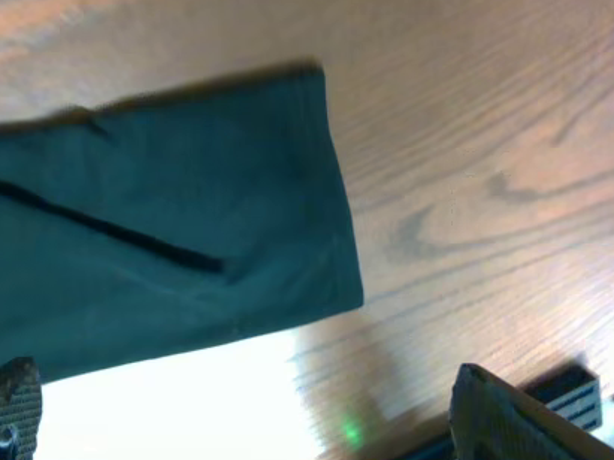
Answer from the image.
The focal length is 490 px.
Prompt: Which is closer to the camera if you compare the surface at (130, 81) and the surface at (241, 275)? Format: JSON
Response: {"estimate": "surface at (130, 81)"}

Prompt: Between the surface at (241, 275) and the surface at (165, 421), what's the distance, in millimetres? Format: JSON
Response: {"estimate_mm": 121}

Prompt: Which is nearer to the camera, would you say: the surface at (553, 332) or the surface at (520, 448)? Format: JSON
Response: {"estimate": "surface at (520, 448)"}

